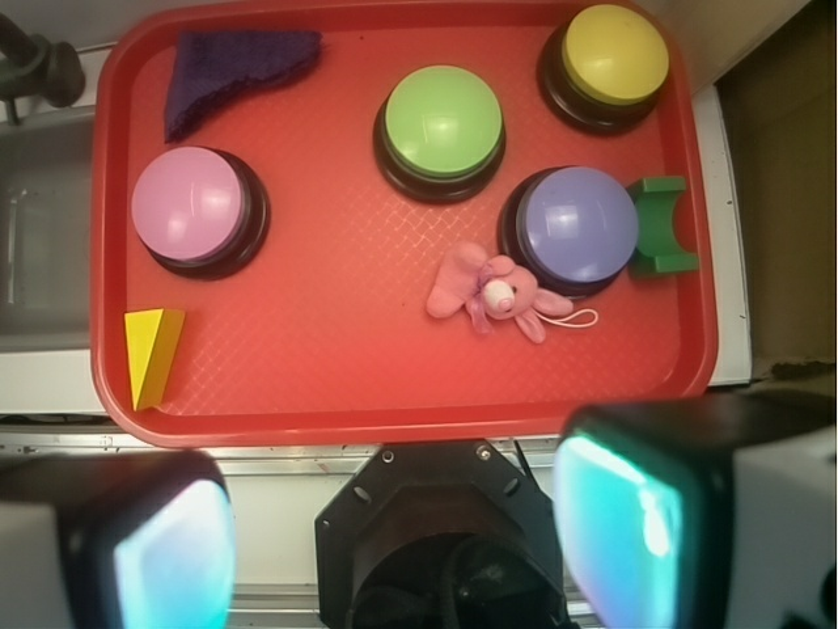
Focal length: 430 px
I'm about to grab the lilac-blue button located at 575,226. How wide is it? 79 millimeters
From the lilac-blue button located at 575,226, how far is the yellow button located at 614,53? 119 millimeters
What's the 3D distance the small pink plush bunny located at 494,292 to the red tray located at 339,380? 114 millimeters
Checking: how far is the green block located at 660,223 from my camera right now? 270 millimeters
